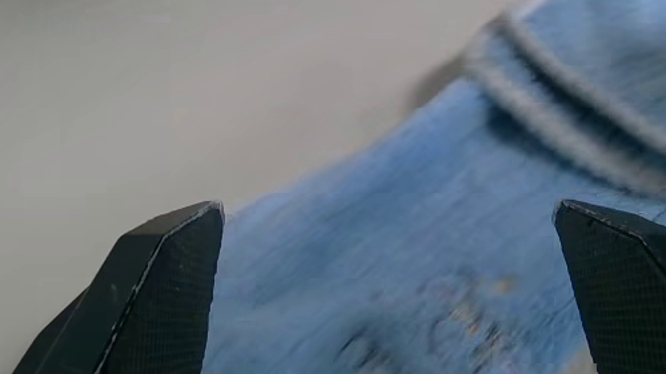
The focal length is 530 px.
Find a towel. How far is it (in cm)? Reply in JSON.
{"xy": [396, 312], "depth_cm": 15.1}
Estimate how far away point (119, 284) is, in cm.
6.7
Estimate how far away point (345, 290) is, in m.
0.157
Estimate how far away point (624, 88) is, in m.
0.211
